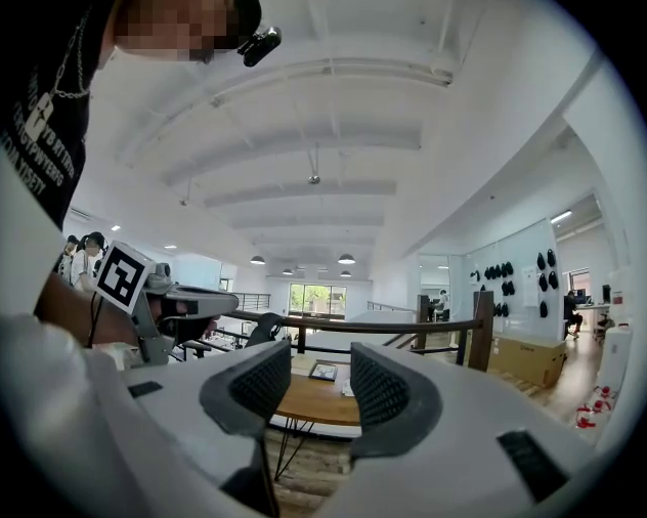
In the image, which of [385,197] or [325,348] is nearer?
[325,348]

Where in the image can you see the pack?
[346,387]

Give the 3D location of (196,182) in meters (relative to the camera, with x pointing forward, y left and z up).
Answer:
(3.072, 3.213, 1.953)

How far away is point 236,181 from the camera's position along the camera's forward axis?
10.712ft

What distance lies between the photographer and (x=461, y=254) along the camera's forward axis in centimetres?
327.2

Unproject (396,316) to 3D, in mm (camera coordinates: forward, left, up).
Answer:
(2403, -1252, -984)

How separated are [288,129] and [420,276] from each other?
400.6cm

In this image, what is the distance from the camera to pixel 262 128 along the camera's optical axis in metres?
2.014

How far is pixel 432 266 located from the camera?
12.485ft

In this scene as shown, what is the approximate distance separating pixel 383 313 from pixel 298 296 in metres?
4.283

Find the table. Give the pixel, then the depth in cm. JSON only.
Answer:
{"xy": [309, 403], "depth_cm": 52.1}

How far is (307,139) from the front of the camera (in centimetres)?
220.8

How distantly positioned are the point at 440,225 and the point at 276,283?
19.072 feet

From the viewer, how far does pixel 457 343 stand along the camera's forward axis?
0.976 meters

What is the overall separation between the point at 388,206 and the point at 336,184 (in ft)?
5.275

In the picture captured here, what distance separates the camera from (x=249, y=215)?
4.679m

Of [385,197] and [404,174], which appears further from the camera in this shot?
[385,197]

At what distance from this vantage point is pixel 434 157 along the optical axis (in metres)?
1.597

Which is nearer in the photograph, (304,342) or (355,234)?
(304,342)
